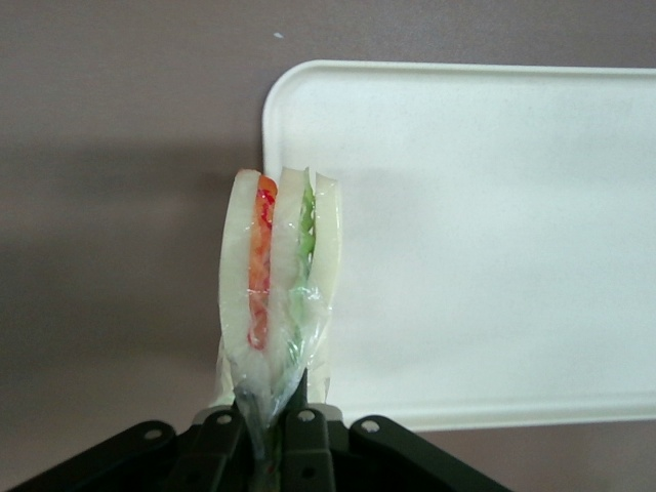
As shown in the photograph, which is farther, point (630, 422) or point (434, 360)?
point (630, 422)

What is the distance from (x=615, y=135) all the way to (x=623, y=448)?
283 mm

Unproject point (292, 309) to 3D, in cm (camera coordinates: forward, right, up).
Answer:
(13.7, -1.3, -2.0)

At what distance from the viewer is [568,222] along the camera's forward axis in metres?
0.281

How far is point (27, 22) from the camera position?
21.9cm

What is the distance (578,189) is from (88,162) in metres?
0.323

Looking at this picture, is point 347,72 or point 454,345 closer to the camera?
point 347,72

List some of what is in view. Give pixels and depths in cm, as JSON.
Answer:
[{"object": "wrapped sandwich", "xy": [275, 288], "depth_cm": 13.9}]

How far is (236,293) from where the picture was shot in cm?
13.8

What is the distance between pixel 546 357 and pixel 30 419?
0.407m

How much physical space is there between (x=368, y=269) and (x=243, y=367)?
0.166 m

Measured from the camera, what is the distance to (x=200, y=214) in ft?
0.856

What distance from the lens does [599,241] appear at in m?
0.287

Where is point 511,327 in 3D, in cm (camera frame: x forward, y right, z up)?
(30.7, 14.0, -5.9)

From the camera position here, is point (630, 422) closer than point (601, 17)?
No

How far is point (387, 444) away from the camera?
102 millimetres

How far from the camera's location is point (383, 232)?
10.77 inches

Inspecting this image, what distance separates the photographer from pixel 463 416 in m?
0.333
